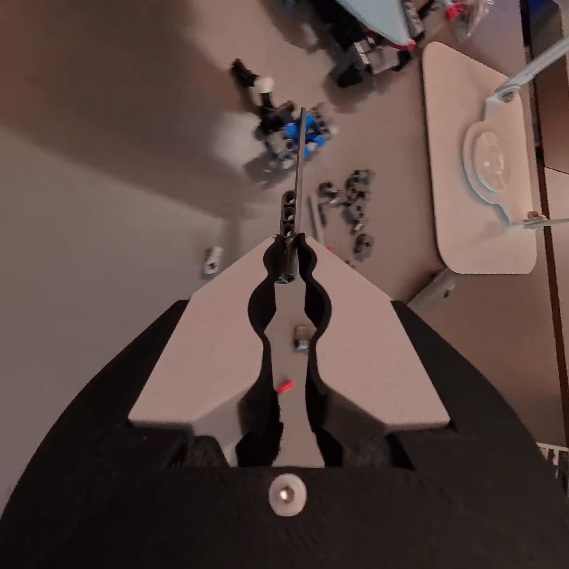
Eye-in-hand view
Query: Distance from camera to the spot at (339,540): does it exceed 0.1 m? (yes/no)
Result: no
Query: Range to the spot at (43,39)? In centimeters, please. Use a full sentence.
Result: From the lens, the spot at (43,39) is about 16.3 cm away.
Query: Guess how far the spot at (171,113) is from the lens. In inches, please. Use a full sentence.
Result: From the lens, the spot at (171,113) is about 7.5 in away.
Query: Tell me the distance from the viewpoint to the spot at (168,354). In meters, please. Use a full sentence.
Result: The distance between the lens and the spot at (168,354) is 0.079 m.
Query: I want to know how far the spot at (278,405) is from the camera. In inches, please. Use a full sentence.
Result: The spot at (278,405) appears at a camera distance of 8.3 in.
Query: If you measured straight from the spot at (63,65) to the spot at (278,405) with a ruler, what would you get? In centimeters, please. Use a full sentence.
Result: The spot at (63,65) and the spot at (278,405) are 22.4 cm apart.
